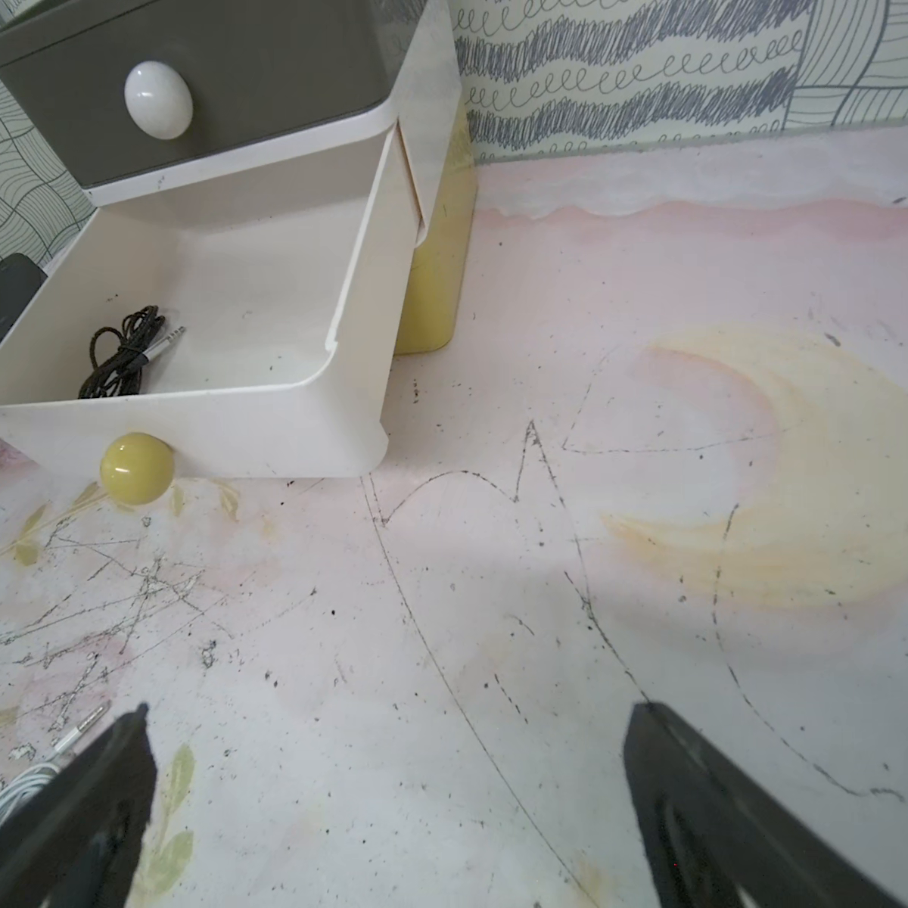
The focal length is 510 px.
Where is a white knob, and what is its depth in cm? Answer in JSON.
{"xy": [160, 99], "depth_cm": 22.8}
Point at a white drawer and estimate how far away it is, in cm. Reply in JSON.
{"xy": [270, 253], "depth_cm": 32.0}
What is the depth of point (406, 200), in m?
0.27
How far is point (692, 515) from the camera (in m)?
0.23
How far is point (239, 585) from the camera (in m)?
0.29
